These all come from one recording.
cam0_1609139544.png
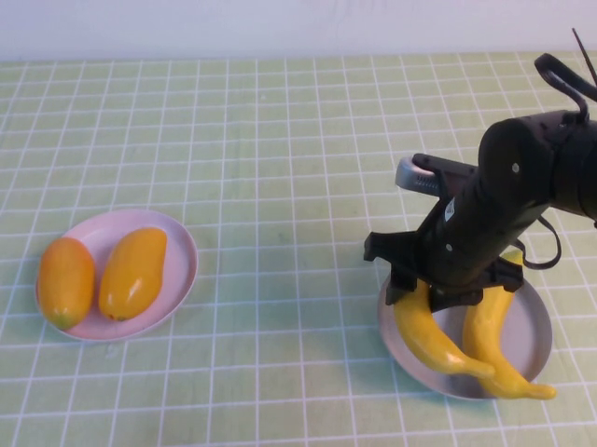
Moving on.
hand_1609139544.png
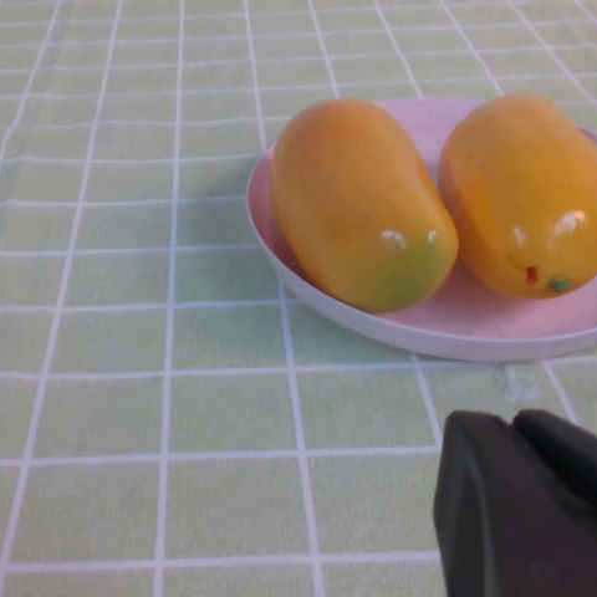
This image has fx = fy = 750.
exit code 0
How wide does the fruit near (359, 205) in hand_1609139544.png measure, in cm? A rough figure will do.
6 cm
